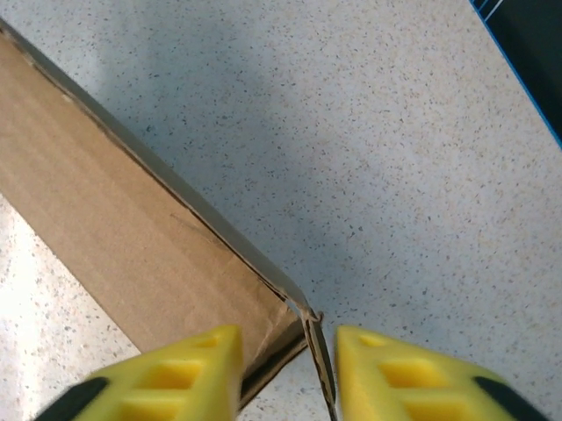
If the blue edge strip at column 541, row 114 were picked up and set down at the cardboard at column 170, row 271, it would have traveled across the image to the left.
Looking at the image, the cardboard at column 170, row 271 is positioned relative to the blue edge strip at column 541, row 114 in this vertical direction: down.
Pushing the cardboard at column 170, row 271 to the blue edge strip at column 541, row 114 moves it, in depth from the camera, farther
